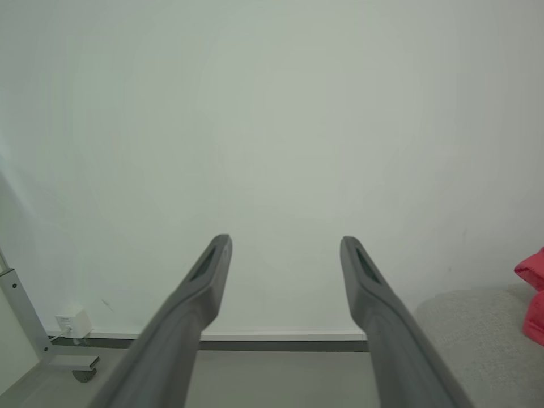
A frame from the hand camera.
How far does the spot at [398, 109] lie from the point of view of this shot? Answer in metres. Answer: Approximately 0.538m
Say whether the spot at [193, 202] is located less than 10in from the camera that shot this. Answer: No
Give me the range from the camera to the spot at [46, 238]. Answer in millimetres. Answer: Approximately 847mm
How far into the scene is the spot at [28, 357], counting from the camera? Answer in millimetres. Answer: Approximately 771mm
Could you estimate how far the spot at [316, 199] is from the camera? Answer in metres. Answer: Approximately 0.633m
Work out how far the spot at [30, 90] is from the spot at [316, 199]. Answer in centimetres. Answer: Approximately 77.3cm
